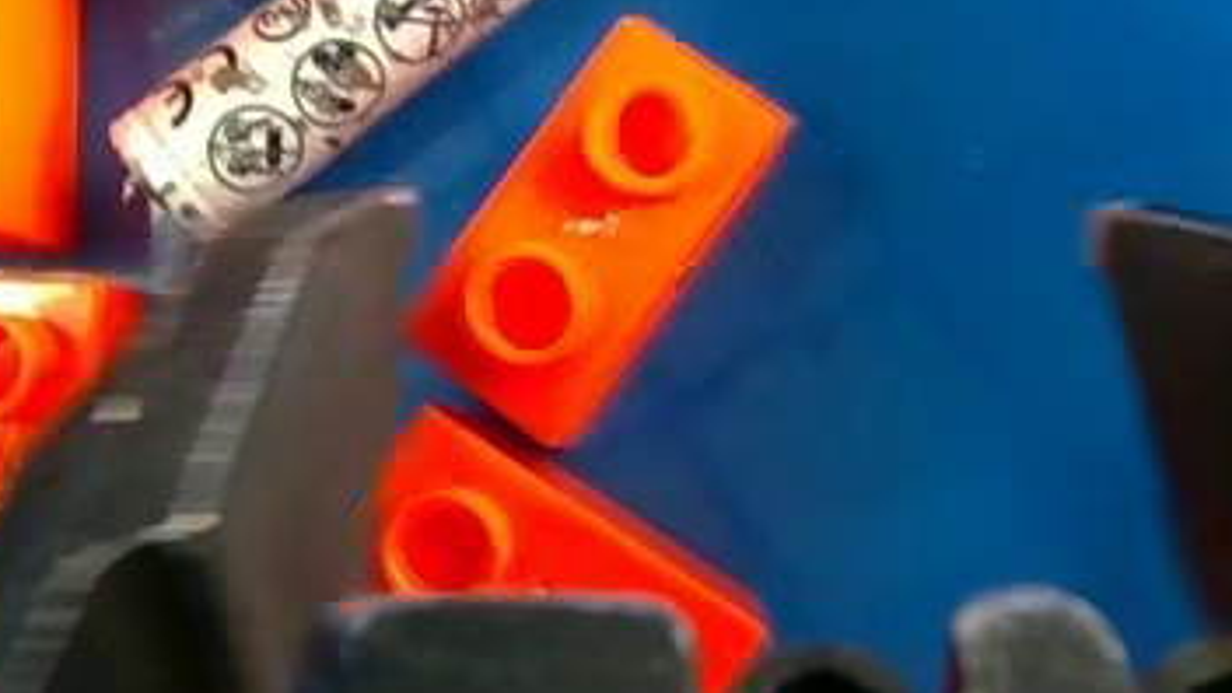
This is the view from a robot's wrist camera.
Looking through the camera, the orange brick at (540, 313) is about 112 mm away.
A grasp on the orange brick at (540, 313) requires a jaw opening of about 17 mm.
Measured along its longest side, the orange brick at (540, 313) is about 33 mm.
